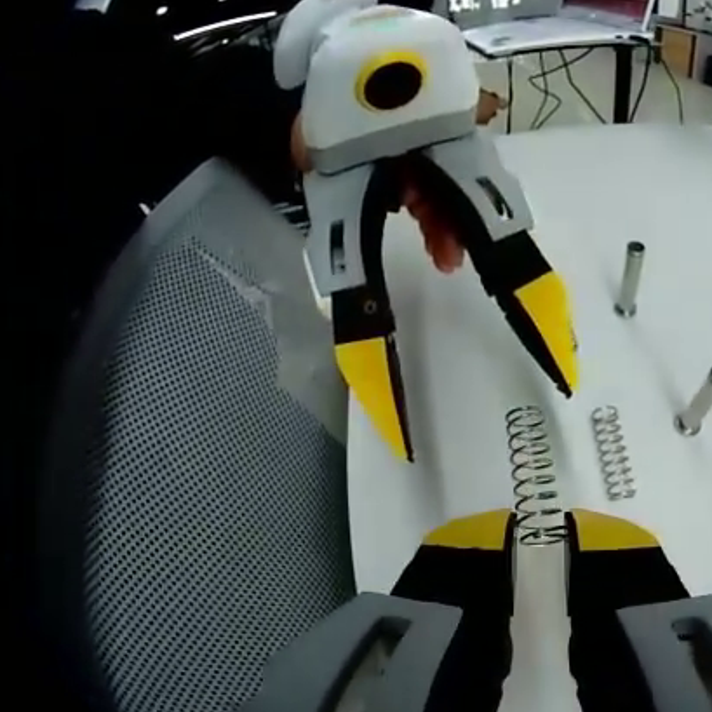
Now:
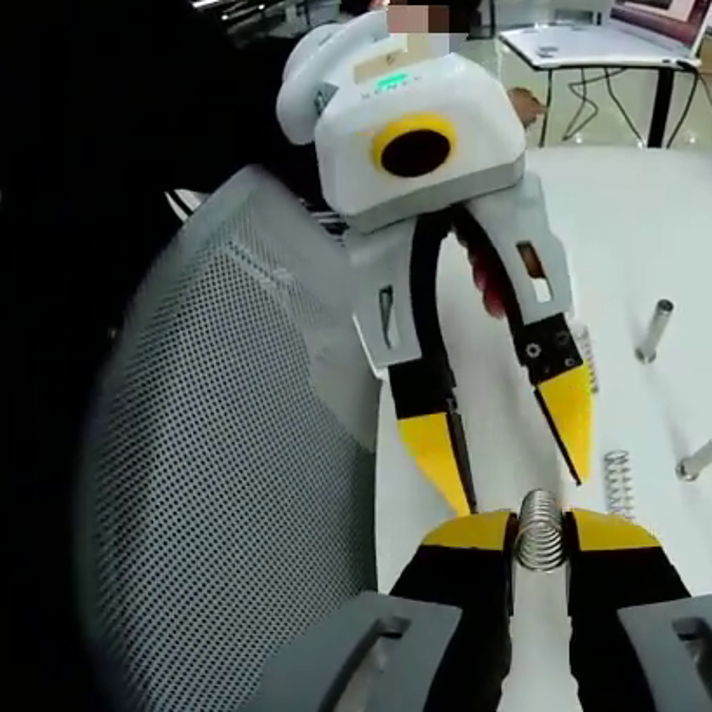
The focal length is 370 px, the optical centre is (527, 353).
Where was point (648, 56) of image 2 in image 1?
[600, 34]
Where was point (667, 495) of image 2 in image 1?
[667, 451]
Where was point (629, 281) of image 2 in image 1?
[600, 242]
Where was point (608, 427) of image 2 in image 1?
[592, 384]
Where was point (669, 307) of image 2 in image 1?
[640, 248]
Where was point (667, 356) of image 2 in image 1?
[648, 311]
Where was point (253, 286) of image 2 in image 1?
[215, 278]
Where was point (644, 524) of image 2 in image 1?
[645, 486]
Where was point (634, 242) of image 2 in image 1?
[603, 207]
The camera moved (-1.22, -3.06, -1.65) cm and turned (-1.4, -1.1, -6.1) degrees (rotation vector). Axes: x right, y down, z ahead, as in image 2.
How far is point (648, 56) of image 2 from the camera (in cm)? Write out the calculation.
Same point in image 1: (600, 34)
Lens distortion: too large to triangulate
Depth by eye ≈ 38.4 cm
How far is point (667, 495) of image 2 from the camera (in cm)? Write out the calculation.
Same point in image 1: (667, 451)
Lens distortion: too large to triangulate
Depth by eye ≈ 21.2 cm
